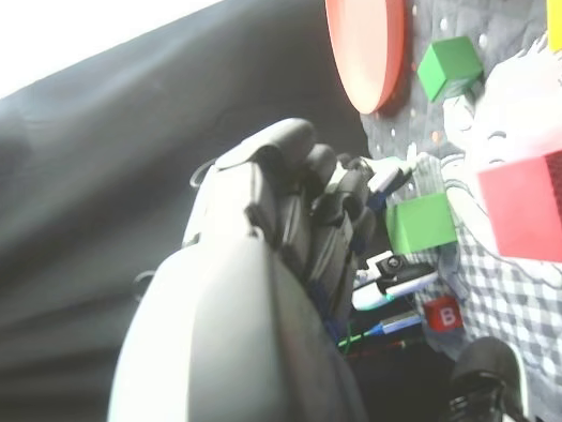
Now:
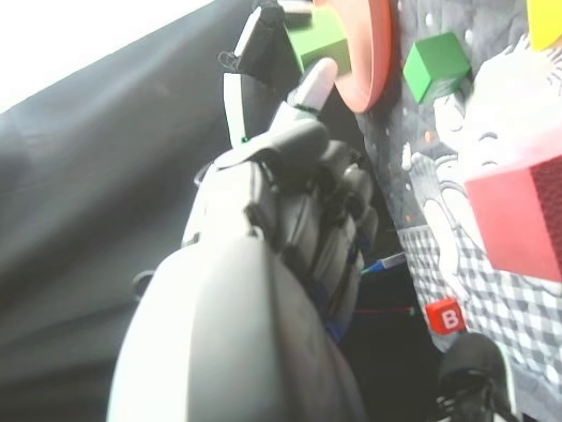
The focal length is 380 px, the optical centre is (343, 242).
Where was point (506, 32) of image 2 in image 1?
[521, 37]
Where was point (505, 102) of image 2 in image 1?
[516, 102]
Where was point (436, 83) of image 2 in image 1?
[450, 82]
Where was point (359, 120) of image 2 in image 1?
[364, 121]
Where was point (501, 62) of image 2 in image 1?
[513, 65]
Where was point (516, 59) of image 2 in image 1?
[528, 61]
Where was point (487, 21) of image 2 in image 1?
[502, 26]
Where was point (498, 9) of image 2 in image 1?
[513, 15]
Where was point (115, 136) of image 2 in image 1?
[120, 125]
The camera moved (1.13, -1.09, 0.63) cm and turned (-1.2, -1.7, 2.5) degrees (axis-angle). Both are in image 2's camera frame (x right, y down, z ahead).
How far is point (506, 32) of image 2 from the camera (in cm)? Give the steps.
Match in image 1: (521, 37)
Lens distortion: too large to triangulate
Depth by eye ~ 14.6 cm
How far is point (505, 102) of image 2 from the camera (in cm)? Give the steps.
Match in image 1: (516, 102)
Lens distortion: too large to triangulate
Depth by eye ~ 16.0 cm
